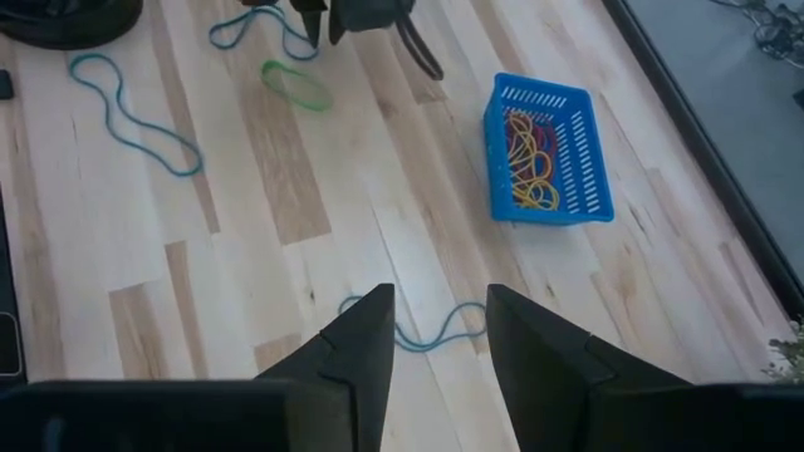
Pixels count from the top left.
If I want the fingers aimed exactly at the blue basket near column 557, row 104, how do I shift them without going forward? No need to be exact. Right by 6 inches / up by 1 inch.
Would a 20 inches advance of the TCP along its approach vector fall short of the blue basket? No.
